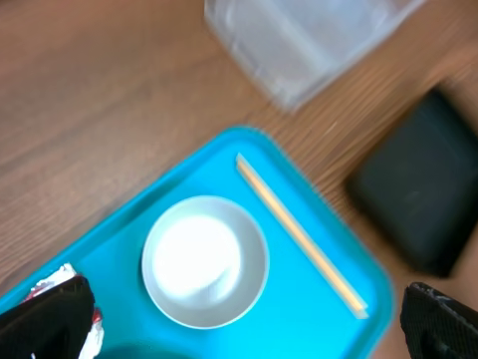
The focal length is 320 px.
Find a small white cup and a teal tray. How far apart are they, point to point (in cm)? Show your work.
Small white cup: pixel (204, 255), depth ~ 34.2 cm
Teal tray: pixel (300, 324), depth ~ 36.9 cm
Gap across the image ~ 13.6 cm
Depth gap = 36.9 - 34.2 = 2.7 cm
Distance = sqrt(gap across the image**2 + depth gap**2) = sqrt(13.6**2 + 2.7**2) = 13.9 cm
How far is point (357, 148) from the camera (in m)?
0.470
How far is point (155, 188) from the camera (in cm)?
34.1
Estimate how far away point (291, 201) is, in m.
0.406
